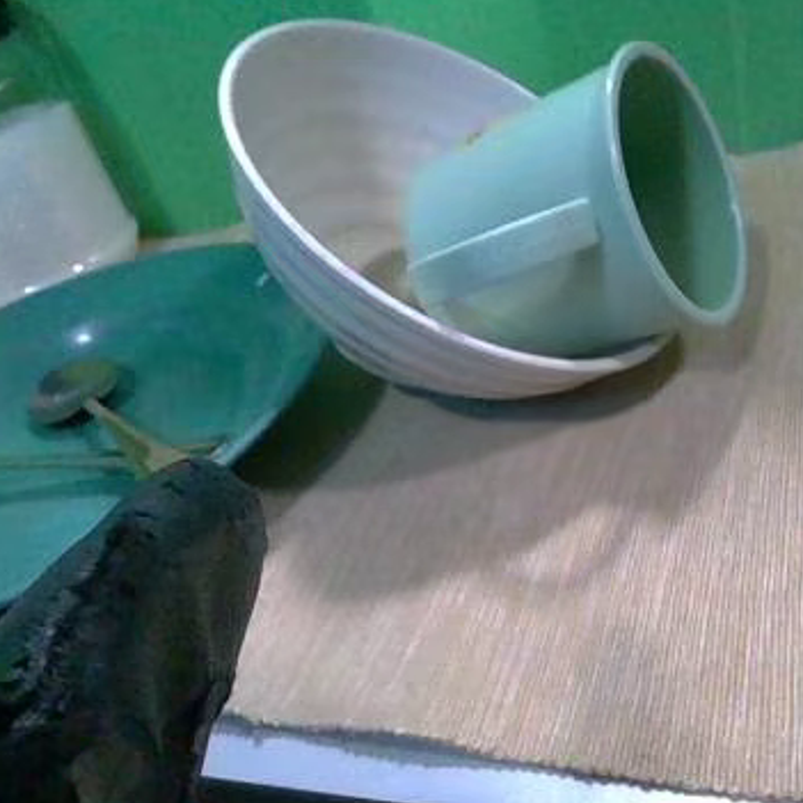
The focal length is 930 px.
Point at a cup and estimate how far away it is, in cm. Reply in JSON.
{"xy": [579, 232], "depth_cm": 24.3}
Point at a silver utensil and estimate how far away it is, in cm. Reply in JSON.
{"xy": [72, 387], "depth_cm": 37.6}
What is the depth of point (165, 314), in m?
0.410
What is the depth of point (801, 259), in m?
0.340
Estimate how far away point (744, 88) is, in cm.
40.6
